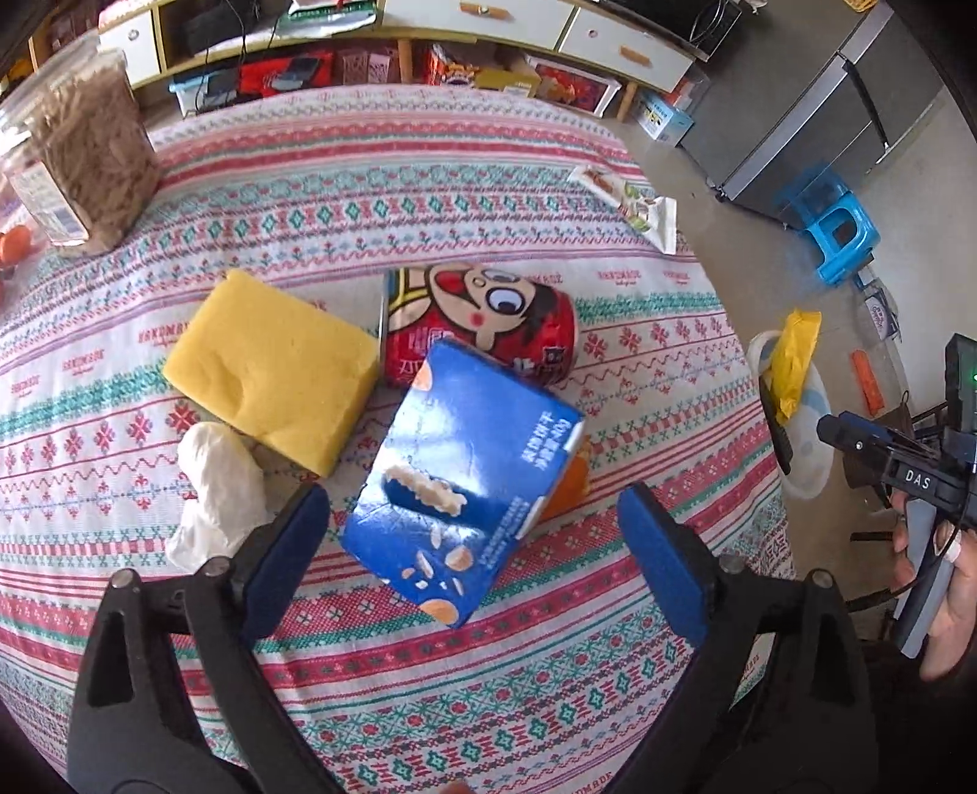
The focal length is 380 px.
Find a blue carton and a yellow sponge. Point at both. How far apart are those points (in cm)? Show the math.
Blue carton: pixel (463, 482), depth ≈ 11.6 cm
Yellow sponge: pixel (268, 366), depth ≈ 13.3 cm
Difference in the image plane ≈ 8.7 cm
Depth difference = 13.3 − 11.6 = 1.7 cm
Total distance = √(difference in the image plane² + depth difference²) = √(8.7² + 1.7²) = 8.9 cm
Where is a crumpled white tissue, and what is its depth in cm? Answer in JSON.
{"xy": [220, 495], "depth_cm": 10.9}
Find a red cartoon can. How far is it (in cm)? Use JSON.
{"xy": [482, 323], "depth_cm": 14.6}
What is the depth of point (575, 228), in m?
0.24
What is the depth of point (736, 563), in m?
0.06
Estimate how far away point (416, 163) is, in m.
0.23
